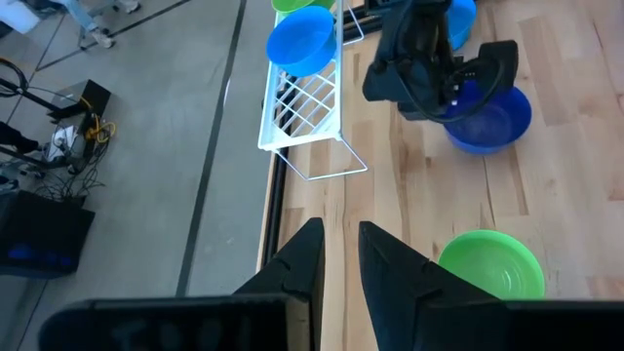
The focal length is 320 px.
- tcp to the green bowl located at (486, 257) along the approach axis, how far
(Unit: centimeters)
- 27.1 cm
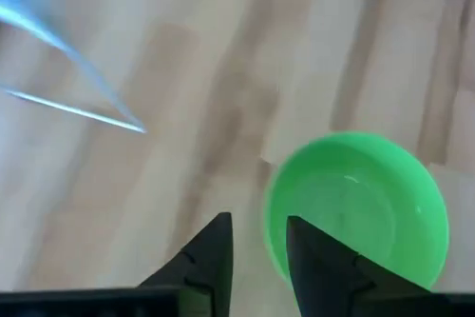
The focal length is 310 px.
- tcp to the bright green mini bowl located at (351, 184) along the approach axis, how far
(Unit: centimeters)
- 13.1 cm
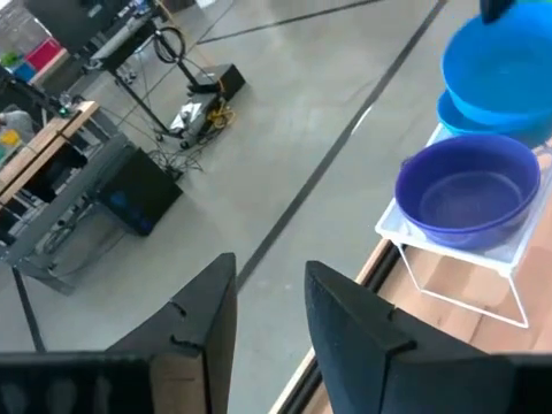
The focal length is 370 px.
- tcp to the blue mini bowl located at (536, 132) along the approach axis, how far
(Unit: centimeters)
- 26.1 cm
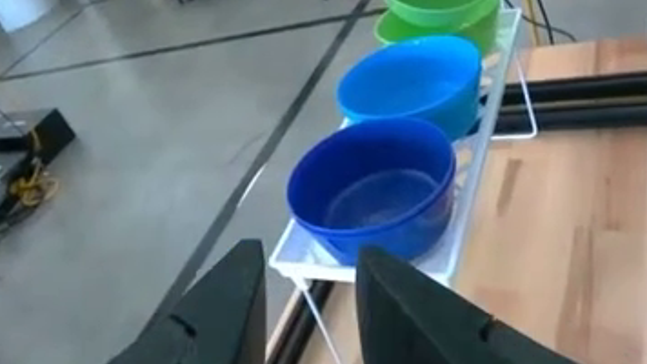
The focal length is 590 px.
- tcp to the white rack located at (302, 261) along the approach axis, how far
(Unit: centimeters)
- 27.8 cm
